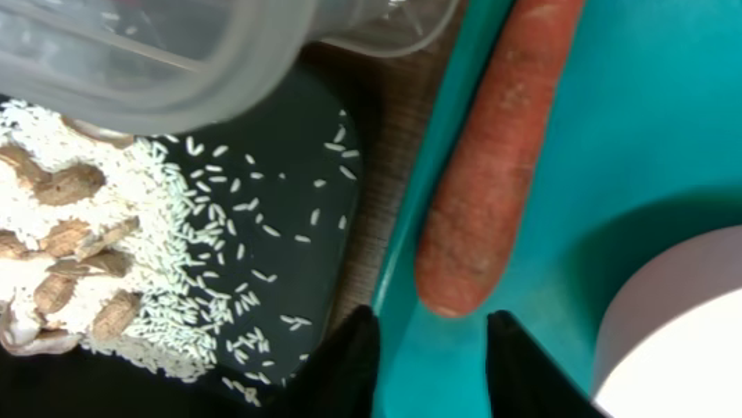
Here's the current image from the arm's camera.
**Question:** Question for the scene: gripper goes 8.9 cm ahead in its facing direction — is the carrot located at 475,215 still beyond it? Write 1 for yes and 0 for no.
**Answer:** 0

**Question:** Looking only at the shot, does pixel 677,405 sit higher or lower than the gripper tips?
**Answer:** lower

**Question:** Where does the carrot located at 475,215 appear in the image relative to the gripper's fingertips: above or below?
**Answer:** above

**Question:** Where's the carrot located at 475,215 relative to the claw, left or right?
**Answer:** right

